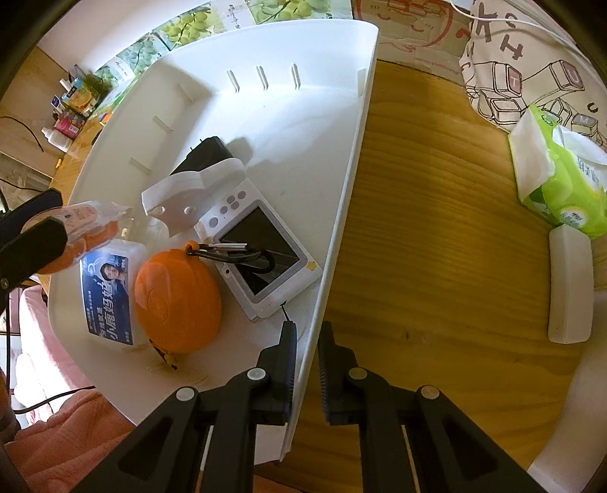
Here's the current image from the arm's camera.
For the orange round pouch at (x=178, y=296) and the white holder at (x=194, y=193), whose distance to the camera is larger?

The white holder

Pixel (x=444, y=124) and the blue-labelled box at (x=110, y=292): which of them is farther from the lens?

Pixel (x=444, y=124)

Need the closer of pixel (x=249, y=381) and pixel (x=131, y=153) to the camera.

Pixel (x=249, y=381)

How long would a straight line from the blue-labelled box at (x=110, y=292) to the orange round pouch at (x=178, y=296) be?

7.5 centimeters

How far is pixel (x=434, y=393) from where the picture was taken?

6.3 centimeters

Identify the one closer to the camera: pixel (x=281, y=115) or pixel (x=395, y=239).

Pixel (x=395, y=239)

